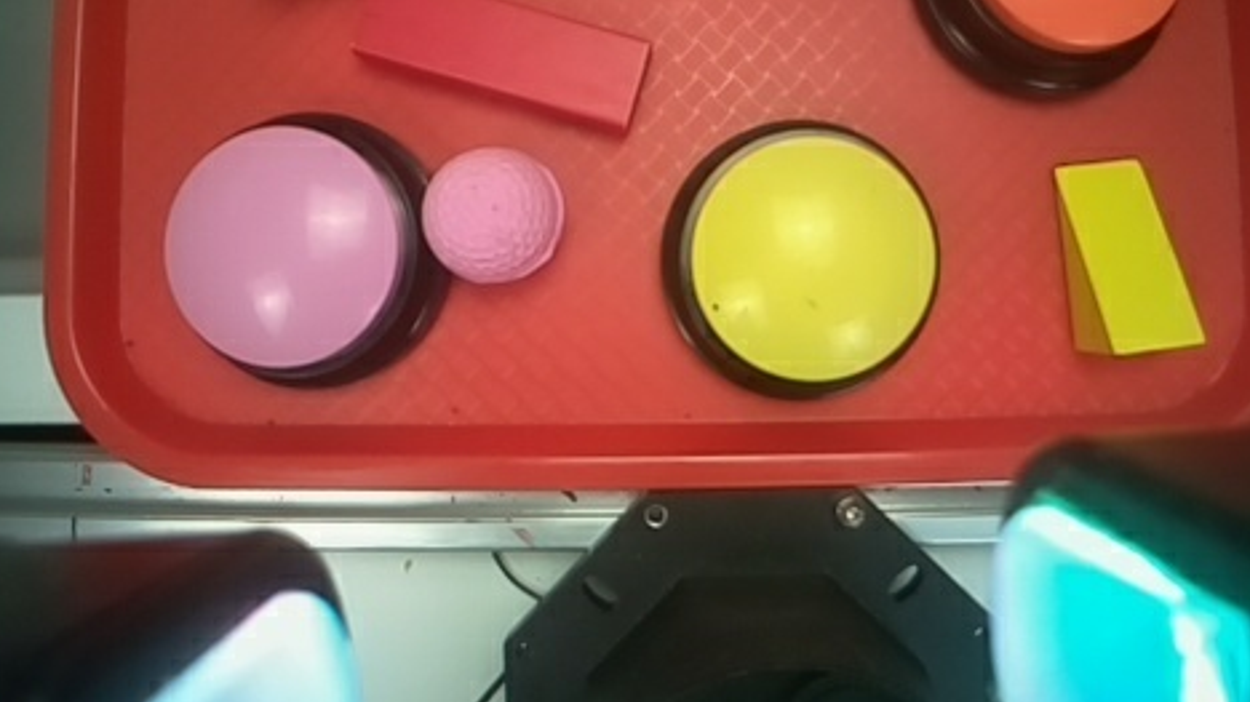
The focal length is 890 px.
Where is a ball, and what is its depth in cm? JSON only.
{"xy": [495, 214], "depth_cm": 24.4}
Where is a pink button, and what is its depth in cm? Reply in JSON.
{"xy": [297, 249], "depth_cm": 24.5}
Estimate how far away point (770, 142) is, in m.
0.253
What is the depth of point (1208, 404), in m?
0.279
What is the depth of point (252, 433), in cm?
27.4
